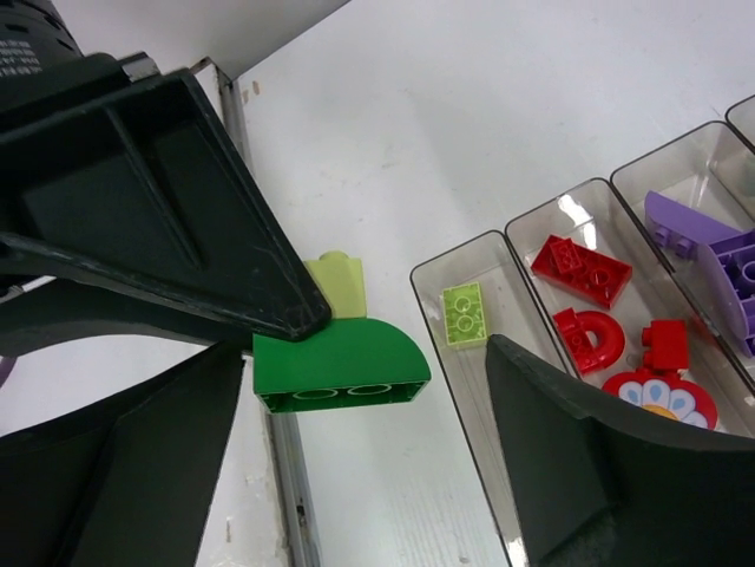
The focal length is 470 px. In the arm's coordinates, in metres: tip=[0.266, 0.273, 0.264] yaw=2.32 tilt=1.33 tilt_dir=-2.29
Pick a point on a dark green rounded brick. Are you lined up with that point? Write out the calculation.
Dark green rounded brick: at (342, 360)
Spot straight below the gripper: (363, 347)
Offset right in the picture ≈ 0.005 m (as if seen from straight overhead; perspective puts the point's pixel left of the landing spot)
Offset up in the picture ≈ -0.011 m
Picture right, in the arm's axes = (cos(yaw), sin(yaw)) = (cos(2.32), sin(2.32)) = (-0.681, 0.732)
Picture up, in the arm's axes = (-sin(yaw), cos(yaw)) = (-0.732, -0.681)
Move = offset right × picture right + offset up × picture up = 0.005 × (-0.681, 0.732) + (-0.011) × (-0.732, -0.681) = (0.005, 0.011) m
Target = tip + move = (0.266, 0.273) + (0.005, 0.011) = (0.271, 0.284) m
Length of the move = √(0.005² + 0.011²) = 0.012 m
Lined up (within 0.02 m)? 0.012 < 0.02, so yes
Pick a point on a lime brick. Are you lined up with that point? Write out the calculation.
Lime brick: at (463, 315)
Spot straight below the gripper: (363, 347)
Offset right in the picture ≈ -0.015 m (as if seen from straight overhead; perspective puts the point's pixel right of the landing spot)
Offset up in the picture ≈ 0.089 m
Picture right, in the arm's axes = (cos(yaw), sin(yaw)) = (cos(2.32), sin(2.32)) = (-0.681, 0.732)
Picture up, in the arm's axes = (-sin(yaw), cos(yaw)) = (-0.732, -0.681)
Move = offset right × picture right + offset up × picture up = -0.015 × (-0.681, 0.732) + 0.089 × (-0.732, -0.681) = (-0.055, -0.072) m
Target = tip + move = (0.266, 0.273) + (-0.055, -0.072) = (0.211, 0.201) m
Length of the move = √((-0.055)² + (-0.072)²) = 0.091 m
Lined up (within 0.02 m)? 0.091 ≥ 0.02, so no
